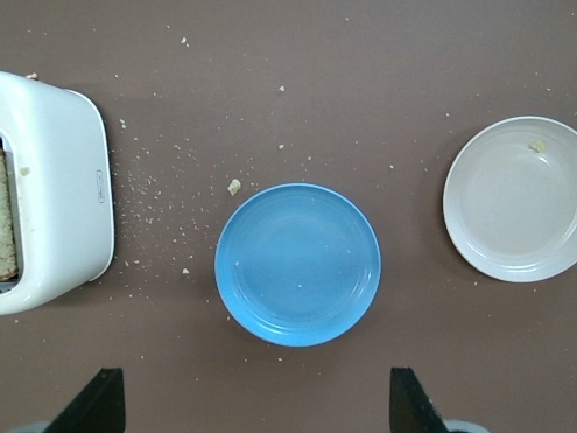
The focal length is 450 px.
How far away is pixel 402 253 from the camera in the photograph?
1.840ft

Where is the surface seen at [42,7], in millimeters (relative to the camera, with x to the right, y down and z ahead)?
(-294, -250, 530)

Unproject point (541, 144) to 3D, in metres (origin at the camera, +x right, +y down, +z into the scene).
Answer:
(0.304, -0.087, 0.538)

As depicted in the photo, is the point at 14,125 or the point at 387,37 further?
the point at 387,37

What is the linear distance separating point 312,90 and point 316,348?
1.051 feet

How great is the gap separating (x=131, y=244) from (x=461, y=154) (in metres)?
0.415

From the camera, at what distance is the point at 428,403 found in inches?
4.90

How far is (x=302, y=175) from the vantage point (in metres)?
0.552

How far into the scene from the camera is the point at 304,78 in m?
0.540

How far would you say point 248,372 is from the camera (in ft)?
1.900

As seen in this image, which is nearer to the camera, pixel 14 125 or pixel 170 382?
pixel 14 125

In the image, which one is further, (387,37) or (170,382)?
(170,382)

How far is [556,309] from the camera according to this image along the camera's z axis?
0.568 meters

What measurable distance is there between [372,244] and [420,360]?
6.58 inches

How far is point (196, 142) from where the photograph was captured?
0.548 metres

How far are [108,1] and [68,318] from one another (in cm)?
39.2

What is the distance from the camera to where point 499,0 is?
529mm

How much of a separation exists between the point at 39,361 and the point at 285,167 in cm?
40.0

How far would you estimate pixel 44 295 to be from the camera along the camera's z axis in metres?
0.418

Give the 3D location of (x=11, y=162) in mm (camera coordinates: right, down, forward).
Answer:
(-243, -47, 392)

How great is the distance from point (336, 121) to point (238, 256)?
0.202 meters
